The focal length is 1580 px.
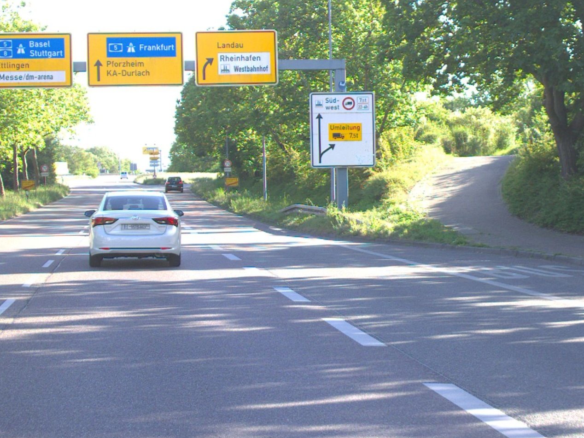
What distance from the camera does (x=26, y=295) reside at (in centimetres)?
2121

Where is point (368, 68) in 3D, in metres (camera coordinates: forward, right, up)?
(64.65, 3.12, 6.13)

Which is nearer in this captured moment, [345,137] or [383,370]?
[383,370]

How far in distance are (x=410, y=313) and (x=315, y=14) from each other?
152 ft

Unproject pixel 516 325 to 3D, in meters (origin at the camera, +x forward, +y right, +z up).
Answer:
(17.28, 2.45, -1.16)

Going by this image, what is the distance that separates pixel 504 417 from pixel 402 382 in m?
1.87

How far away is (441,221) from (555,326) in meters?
26.9

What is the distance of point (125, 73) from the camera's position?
187 feet

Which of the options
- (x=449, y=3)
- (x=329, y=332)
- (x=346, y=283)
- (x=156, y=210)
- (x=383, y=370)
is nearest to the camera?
(x=383, y=370)

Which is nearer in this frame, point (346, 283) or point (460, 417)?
point (460, 417)

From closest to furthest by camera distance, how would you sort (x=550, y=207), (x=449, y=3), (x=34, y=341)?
(x=34, y=341)
(x=449, y=3)
(x=550, y=207)

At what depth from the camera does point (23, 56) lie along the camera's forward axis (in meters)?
56.7

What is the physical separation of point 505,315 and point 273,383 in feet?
23.2

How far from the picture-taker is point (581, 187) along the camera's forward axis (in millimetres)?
42413

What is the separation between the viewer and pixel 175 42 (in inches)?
2257

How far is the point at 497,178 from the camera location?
177 feet

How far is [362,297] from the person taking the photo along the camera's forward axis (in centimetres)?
2140

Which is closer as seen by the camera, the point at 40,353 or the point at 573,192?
the point at 40,353

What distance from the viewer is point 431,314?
18848 mm

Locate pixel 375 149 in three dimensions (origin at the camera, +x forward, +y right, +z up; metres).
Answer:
(58.29, 3.08, 2.55)

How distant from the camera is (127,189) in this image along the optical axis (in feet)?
99.7

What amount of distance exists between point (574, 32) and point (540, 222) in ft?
24.5

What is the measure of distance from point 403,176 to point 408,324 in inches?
1419
